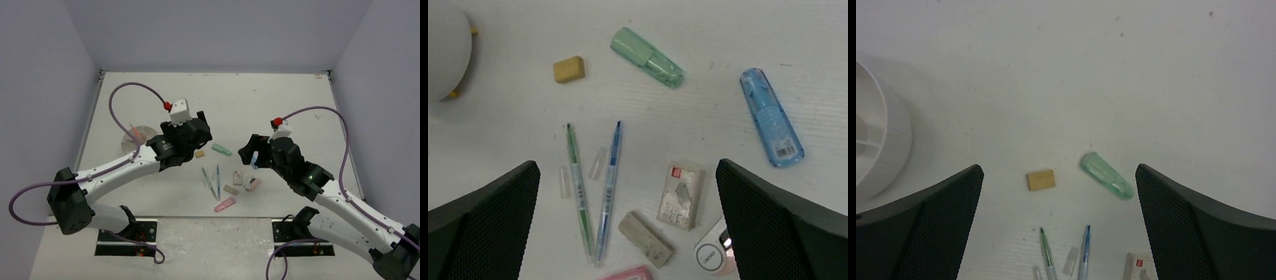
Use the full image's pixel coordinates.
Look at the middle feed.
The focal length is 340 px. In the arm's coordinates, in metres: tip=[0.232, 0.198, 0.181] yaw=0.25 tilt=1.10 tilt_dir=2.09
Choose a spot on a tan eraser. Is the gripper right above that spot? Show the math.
Tan eraser: pixel (569, 69)
Where the gripper would land: (718, 168)
Error right in the picture ≈ -0.153 m
Error up in the picture ≈ 0.106 m
Picture right, in the arm's axes = (cos(yaw), sin(yaw)) = (cos(0.25), sin(0.25)) = (0.969, 0.247)
Picture up, in the arm's axes = (-sin(yaw), cos(yaw)) = (-0.247, 0.969)
Move = error right × picture right + error up × picture up = -0.153 × (0.969, 0.247) + 0.106 × (-0.247, 0.969) = (-0.174, 0.065) m
Goal = tip + move = (0.232, 0.198) + (-0.174, 0.065) = (0.058, 0.263) m
Distance to move = √((-0.174)² + 0.065²) = 0.186 m
Lined up (within 0.02 m)? 0.186 ≥ 0.02, so no
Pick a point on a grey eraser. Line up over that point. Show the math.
Grey eraser: pixel (647, 238)
Where the gripper would land: (718, 168)
Error right in the picture ≈ -0.065 m
Error up in the picture ≈ -0.063 m
Picture right, in the arm's axes = (cos(yaw), sin(yaw)) = (cos(0.25), sin(0.25)) = (0.969, 0.247)
Picture up, in the arm's axes = (-sin(yaw), cos(yaw)) = (-0.247, 0.969)
Move = error right × picture right + error up × picture up = -0.065 × (0.969, 0.247) + (-0.063) × (-0.247, 0.969) = (-0.047, -0.077) m
Goal = tip + move = (0.232, 0.198) + (-0.047, -0.077) = (0.185, 0.121) m
Distance to move = √((-0.047)² + (-0.077)²) = 0.090 m
Lined up already (within 0.02 m)? 0.090 ≥ 0.02, so no
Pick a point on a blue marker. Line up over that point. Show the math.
Blue marker: pixel (609, 193)
Where the gripper would land: (718, 168)
Error right in the picture ≈ -0.106 m
Error up in the picture ≈ -0.024 m
Picture right, in the arm's axes = (cos(yaw), sin(yaw)) = (cos(0.25), sin(0.25)) = (0.969, 0.247)
Picture up, in the arm's axes = (-sin(yaw), cos(yaw)) = (-0.247, 0.969)
Move = error right × picture right + error up × picture up = -0.106 × (0.969, 0.247) + (-0.024) × (-0.247, 0.969) = (-0.097, -0.049) m
Goal = tip + move = (0.232, 0.198) + (-0.097, -0.049) = (0.135, 0.149) m
Distance to move = √((-0.097)² + (-0.049)²) = 0.109 m
Lined up already (within 0.02 m)? 0.109 ≥ 0.02, so no
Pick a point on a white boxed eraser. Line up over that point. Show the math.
White boxed eraser: pixel (681, 196)
Where the gripper would land: (718, 168)
Error right in the picture ≈ -0.030 m
Error up in the picture ≈ -0.024 m
Picture right, in the arm's axes = (cos(yaw), sin(yaw)) = (cos(0.25), sin(0.25)) = (0.969, 0.247)
Picture up, in the arm's axes = (-sin(yaw), cos(yaw)) = (-0.247, 0.969)
Move = error right × picture right + error up × picture up = -0.030 × (0.969, 0.247) + (-0.024) × (-0.247, 0.969) = (-0.023, -0.031) m
Goal = tip + move = (0.232, 0.198) + (-0.023, -0.031) = (0.209, 0.167) m
Distance to move = √((-0.023)² + (-0.031)²) = 0.039 m
Lined up already (within 0.02 m)? 0.039 ≥ 0.02, so no
